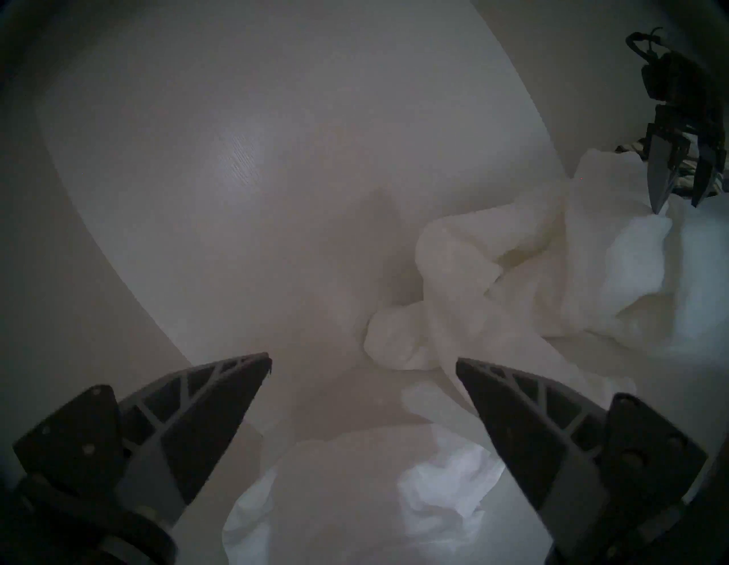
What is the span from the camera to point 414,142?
540 millimetres

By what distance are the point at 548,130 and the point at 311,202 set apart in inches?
24.83

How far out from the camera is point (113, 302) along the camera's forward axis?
0.369m

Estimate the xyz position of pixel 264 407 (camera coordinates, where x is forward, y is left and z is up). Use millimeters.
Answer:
(518, 189, -247)

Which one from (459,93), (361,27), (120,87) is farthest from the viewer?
(459,93)

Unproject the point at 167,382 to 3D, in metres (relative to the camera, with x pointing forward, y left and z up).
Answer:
(0.072, 0.056, -0.029)

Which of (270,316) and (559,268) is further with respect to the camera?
(270,316)

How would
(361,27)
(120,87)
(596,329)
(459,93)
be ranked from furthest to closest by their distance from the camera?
(459,93), (361,27), (120,87), (596,329)

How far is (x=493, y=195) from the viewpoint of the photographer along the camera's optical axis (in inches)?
23.84

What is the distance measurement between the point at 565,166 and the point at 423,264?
625 millimetres

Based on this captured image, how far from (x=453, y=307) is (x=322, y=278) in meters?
0.272

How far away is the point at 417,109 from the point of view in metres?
0.533

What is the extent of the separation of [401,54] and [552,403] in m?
0.664

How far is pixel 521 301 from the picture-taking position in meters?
0.333

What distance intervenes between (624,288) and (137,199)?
0.683 m

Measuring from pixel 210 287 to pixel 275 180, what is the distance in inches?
8.69

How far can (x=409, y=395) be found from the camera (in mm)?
397

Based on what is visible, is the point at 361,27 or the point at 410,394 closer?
the point at 410,394

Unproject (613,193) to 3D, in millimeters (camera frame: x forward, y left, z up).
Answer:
(258, -275, 96)

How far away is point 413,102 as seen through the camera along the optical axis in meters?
0.529

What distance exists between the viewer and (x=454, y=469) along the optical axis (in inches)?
8.27

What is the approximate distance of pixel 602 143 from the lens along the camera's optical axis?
1.732ft
